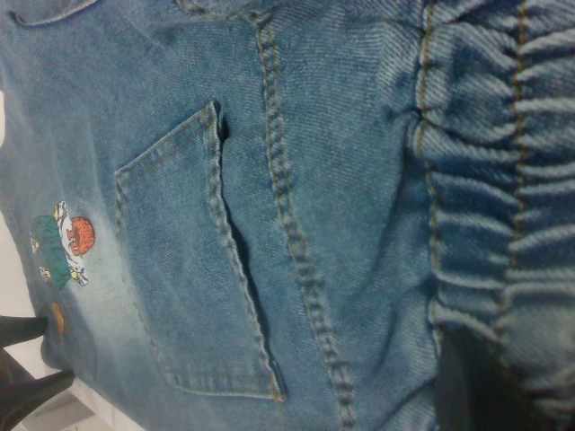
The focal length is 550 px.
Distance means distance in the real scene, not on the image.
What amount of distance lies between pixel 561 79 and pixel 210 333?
185 mm

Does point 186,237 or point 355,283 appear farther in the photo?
point 186,237

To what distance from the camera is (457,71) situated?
0.123 meters

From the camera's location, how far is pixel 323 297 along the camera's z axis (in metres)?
0.178

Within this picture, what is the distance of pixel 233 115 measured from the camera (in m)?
0.197

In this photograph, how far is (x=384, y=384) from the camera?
17.1 centimetres

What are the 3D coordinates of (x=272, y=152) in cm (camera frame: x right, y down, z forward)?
(-0.3, -2.2, 17.9)

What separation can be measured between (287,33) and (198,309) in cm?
13.9

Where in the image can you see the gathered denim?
(503, 180)

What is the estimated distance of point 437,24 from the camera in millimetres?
125

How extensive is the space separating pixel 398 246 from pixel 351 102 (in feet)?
0.135

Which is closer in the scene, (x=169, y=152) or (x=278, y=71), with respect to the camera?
(x=278, y=71)

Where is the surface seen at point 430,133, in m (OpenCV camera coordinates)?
(0.035, -0.021, 0.131)

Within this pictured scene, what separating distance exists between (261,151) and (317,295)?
0.170 ft

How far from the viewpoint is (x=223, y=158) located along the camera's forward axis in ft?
0.678

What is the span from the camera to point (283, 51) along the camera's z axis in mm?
166

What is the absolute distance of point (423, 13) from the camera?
127mm
